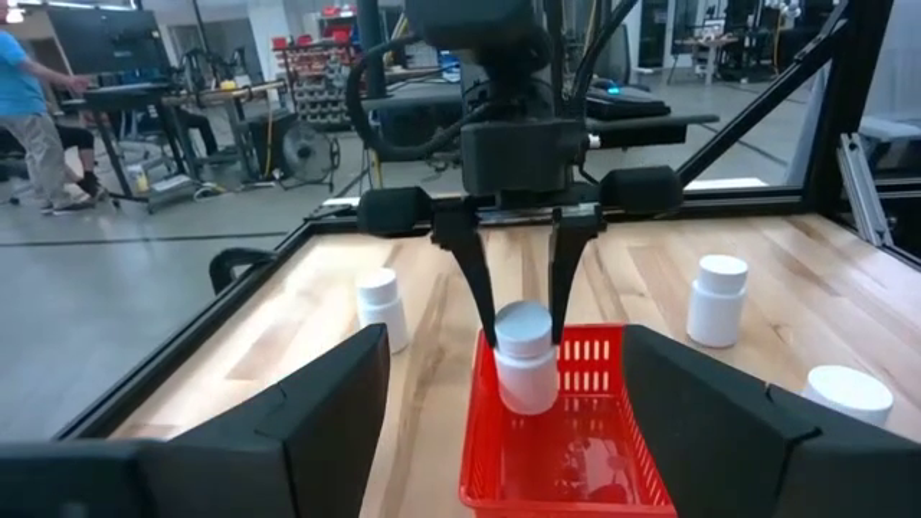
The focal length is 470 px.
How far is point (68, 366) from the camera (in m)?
1.884
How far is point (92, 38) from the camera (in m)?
3.318
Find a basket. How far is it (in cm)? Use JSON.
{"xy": [557, 465], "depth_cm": 29.5}
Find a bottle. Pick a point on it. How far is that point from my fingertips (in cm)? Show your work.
Where the fingertips would meet: pixel (508, 344), depth ≈ 11.0 cm
Bottle: pixel (525, 351), depth ≈ 27.5 cm
Ahead = object depth - fingertip depth = 27.5 - 11.0 = 16.5 cm
Right of the fingertips ≈ 2.6 cm
Down from the fingertips ≈ 3.3 cm
Straight-line distance = sqrt(ahead^2 + right^2 + down^2) = sqrt(16.5^2 + 2.6^2 + 3.3^2) = 17.0 cm
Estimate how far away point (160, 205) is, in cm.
384.8
